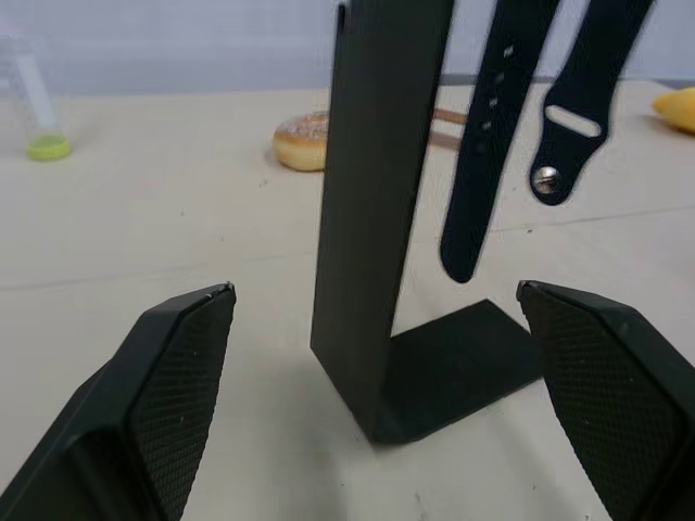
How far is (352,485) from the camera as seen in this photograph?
0.168m

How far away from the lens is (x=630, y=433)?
0.065 meters

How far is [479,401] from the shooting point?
20.2 centimetres

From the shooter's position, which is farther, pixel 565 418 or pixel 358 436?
pixel 358 436

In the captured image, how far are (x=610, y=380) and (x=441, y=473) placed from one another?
0.125m

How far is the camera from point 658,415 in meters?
0.060

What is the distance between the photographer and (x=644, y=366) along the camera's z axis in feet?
0.206

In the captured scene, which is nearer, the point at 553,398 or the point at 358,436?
the point at 553,398

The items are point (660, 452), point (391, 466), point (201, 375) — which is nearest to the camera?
point (660, 452)

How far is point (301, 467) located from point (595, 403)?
132mm

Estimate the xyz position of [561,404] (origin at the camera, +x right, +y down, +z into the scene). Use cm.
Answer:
(4.3, 2.9, 8.4)

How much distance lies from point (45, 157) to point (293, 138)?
0.804 ft

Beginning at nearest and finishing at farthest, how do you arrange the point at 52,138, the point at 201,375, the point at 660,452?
the point at 660,452 < the point at 201,375 < the point at 52,138

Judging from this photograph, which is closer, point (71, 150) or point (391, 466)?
point (391, 466)

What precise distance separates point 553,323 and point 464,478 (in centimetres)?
11.4

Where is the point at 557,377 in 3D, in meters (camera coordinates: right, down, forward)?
(0.043, 0.024, 0.086)

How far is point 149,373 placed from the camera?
62 mm

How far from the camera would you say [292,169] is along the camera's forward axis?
1.375 ft

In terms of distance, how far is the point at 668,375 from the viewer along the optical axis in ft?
0.200

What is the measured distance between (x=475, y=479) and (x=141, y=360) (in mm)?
155

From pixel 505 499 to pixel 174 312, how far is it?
0.501 feet

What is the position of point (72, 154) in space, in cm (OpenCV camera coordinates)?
(-27.8, -10.6, 42.8)

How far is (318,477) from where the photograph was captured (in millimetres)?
170
